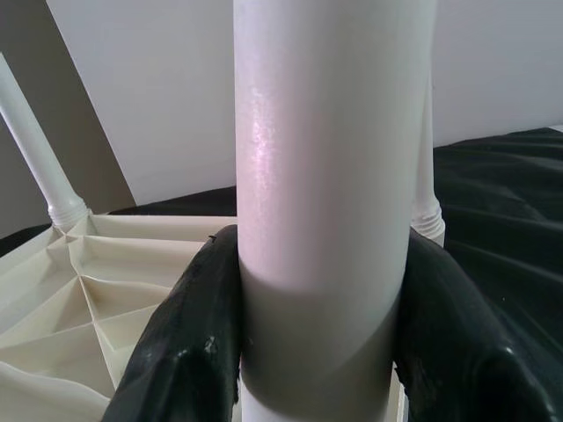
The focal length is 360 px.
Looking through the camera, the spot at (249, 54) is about 0.063 m away.
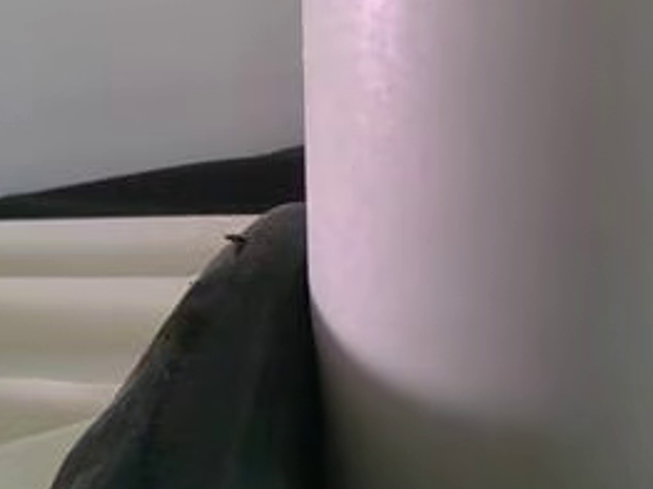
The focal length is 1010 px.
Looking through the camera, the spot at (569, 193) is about 0.059 m away.
